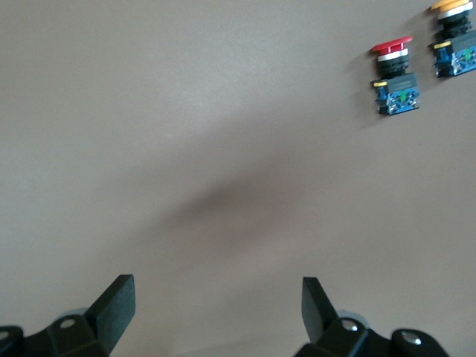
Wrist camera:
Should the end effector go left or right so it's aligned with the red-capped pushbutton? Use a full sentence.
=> From the hand's current position, the red-capped pushbutton is to the right.
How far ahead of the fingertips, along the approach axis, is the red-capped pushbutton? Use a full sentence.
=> The approach-axis offset between the TCP and the red-capped pushbutton is 6.4 inches.
